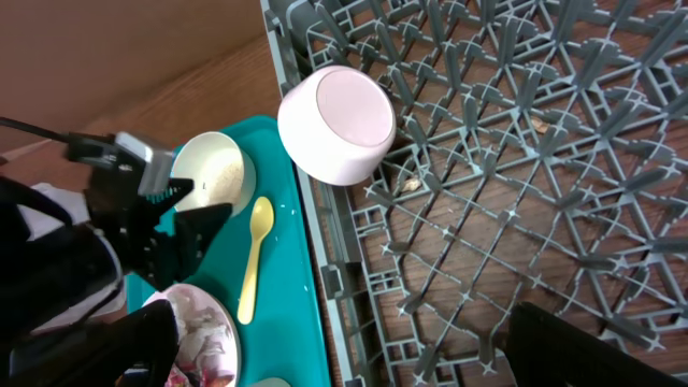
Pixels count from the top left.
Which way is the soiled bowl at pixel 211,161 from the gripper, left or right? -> left
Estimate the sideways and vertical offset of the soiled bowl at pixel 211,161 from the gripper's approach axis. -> 18.3 centimetres left, 9.2 centimetres down
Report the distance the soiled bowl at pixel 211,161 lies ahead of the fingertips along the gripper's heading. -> approx. 38.4 centimetres
